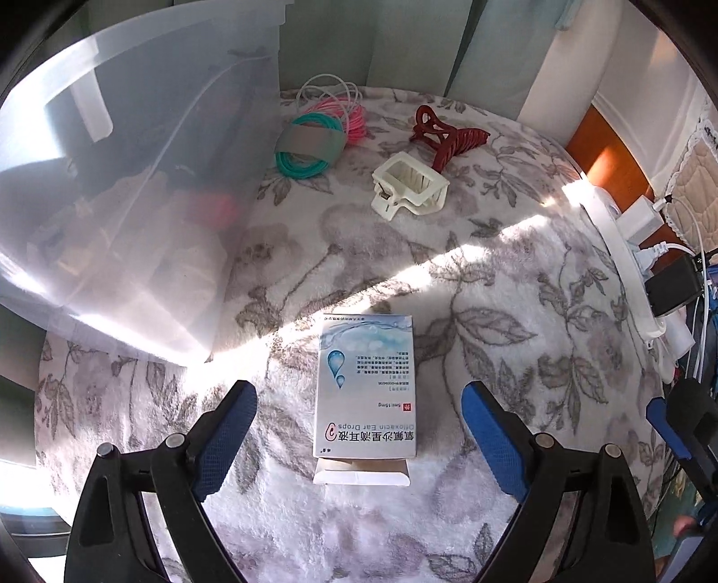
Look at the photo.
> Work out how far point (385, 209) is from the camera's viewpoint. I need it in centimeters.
Roughly 19.4 cm
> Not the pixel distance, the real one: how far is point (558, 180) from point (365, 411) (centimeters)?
Roughly 34.8 cm
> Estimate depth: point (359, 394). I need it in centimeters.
Roughly 11.9 cm
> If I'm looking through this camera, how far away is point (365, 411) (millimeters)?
Roughly 116 mm
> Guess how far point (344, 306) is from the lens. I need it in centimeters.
Roughly 16.5 cm
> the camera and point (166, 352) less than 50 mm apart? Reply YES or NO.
NO
